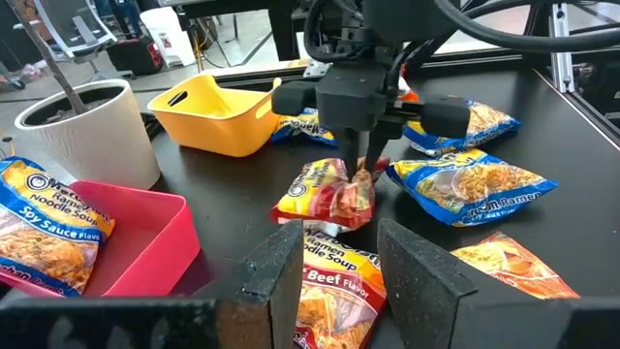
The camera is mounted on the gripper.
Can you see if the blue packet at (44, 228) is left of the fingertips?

yes

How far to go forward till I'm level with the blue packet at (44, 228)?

Around 18.3 centimeters to go.

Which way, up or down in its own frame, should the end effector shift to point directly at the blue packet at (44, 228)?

It's down.

